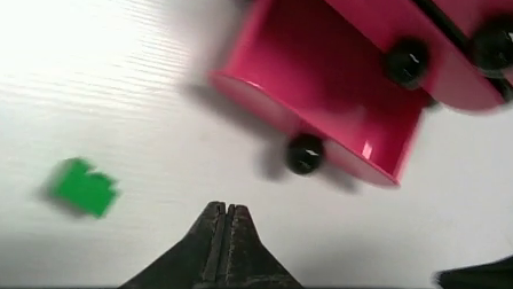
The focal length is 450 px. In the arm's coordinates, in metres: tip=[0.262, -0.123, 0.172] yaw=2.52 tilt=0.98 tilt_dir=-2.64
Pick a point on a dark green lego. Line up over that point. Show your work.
Dark green lego: pixel (78, 187)
Spot straight below the gripper: (115, 185)
Offset right in the picture ≈ -0.020 m
Offset up in the picture ≈ 0.000 m
Picture right, in the arm's axes = (cos(yaw), sin(yaw)) = (cos(2.52), sin(2.52)) = (-0.813, 0.582)
Picture up, in the arm's axes = (-sin(yaw), cos(yaw)) = (-0.582, -0.813)
Move = offset right · picture right + offset up · picture up = -0.020 · (-0.813, 0.582) + 0.000 · (-0.582, -0.813) = (0.016, -0.012) m
Target = tip + move = (0.262, -0.123) + (0.016, -0.012) = (0.278, -0.135) m
Length of the move = √(0.016² + (-0.012)²) = 0.02000 m
Lined up before moving (within 0.02 m)? 0.02000 ≥ 0.02, so no
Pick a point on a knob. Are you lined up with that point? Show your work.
Knob: pixel (305, 150)
Spot straight below the gripper: (115, 185)
Offset right in the picture ≈ 0.127 m
Offset up in the picture ≈ 0.020 m
Picture right, in the arm's axes = (cos(yaw), sin(yaw)) = (cos(2.52), sin(2.52)) = (-0.813, 0.582)
Picture up, in the arm's axes = (-sin(yaw), cos(yaw)) = (-0.582, -0.813)
Move = offset right · picture right + offset up · picture up = 0.127 · (-0.813, 0.582) + 0.020 · (-0.582, -0.813) = (-0.115, 0.058) m
Target = tip + move = (0.262, -0.123) + (-0.115, 0.058) = (0.147, -0.065) m
Length of the move = √((-0.115)² + 0.058²) = 0.129 m
Lined up (within 0.02 m)? 0.129 ≥ 0.02, so no
